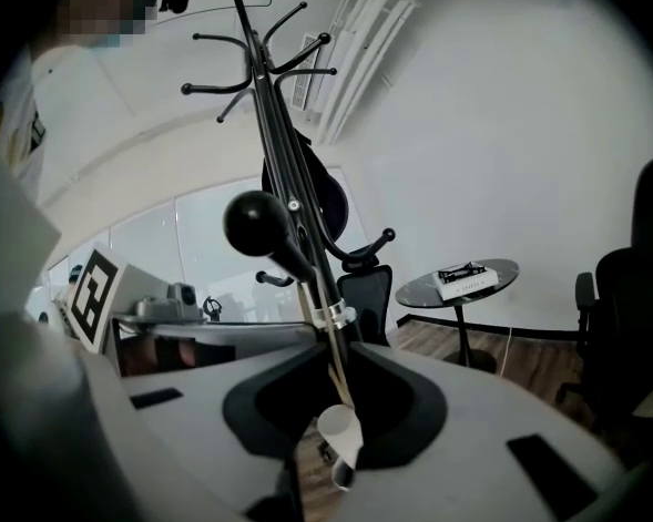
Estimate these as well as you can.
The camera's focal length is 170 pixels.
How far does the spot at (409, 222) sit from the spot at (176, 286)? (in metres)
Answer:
Roughly 1.909 m.
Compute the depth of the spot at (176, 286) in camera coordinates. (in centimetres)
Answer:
Close to 11.9 cm.
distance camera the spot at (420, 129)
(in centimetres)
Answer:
Estimated at 118.8 cm.
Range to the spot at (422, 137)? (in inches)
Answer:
It's roughly 47.6 in from the lens.
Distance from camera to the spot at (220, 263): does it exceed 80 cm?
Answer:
yes
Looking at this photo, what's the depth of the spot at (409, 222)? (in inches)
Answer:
The spot at (409, 222) sits about 65.6 in away.
